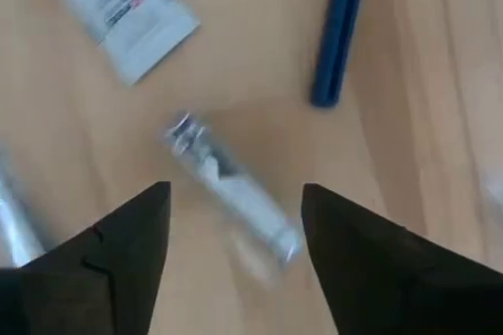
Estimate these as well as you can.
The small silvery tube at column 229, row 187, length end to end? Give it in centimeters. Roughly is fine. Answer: Roughly 8 cm.
